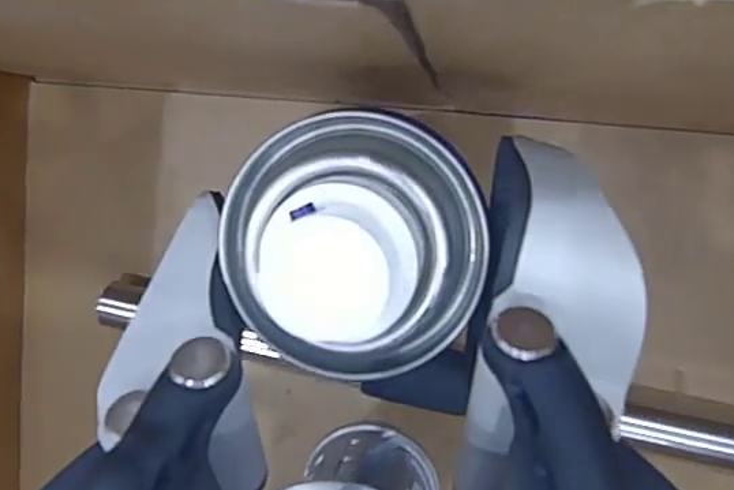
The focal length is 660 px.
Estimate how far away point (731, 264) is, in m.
0.20
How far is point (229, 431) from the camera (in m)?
0.09
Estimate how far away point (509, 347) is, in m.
0.09
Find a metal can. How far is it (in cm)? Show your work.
Pixel: (356, 221)
Edge pixels: (354, 109), (354, 380)
Span in the image = 380 - 109 = 271 px
Actual span ~ 4.2 cm
Distance from the camera = focal length * actual span / span in the image = 660 * 4.2 / 271 = 10.2 cm
